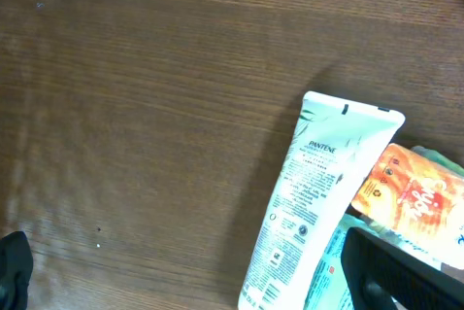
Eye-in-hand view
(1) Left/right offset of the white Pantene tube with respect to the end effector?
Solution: right: 4.6 in
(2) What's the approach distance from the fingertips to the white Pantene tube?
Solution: approximately 5.4 in
